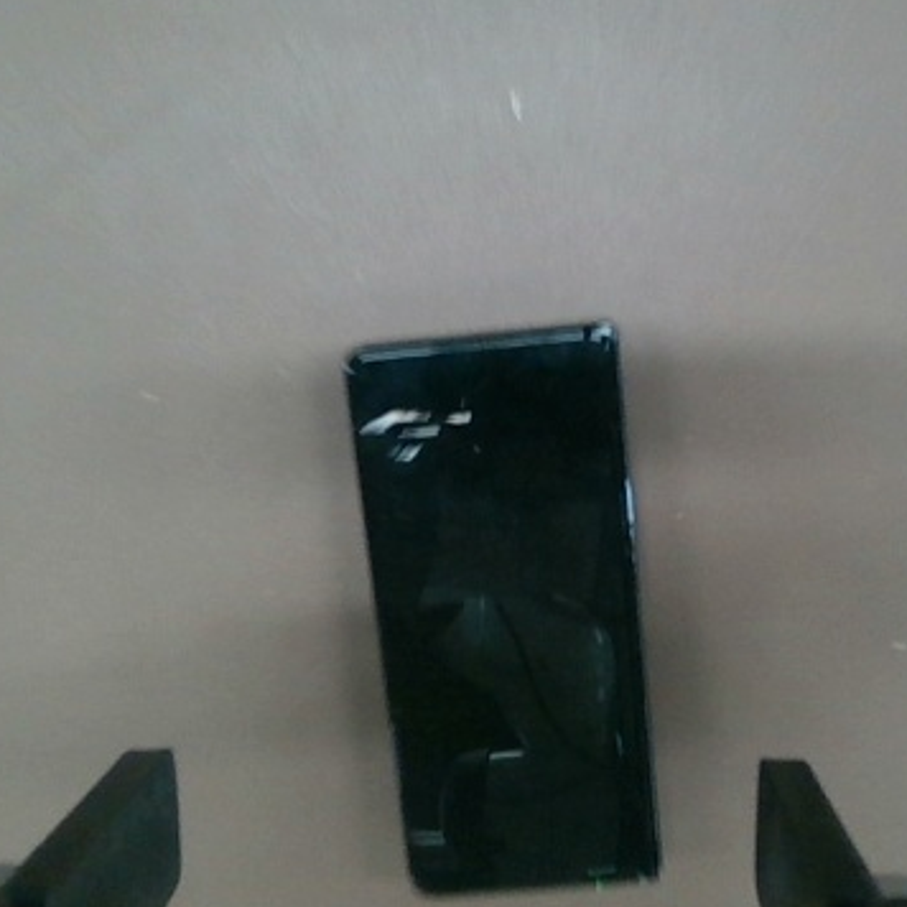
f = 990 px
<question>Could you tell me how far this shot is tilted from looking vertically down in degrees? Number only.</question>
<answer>12</answer>
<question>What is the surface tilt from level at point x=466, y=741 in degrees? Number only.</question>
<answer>1</answer>
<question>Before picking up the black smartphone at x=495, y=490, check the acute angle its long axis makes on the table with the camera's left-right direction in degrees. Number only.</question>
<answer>84</answer>
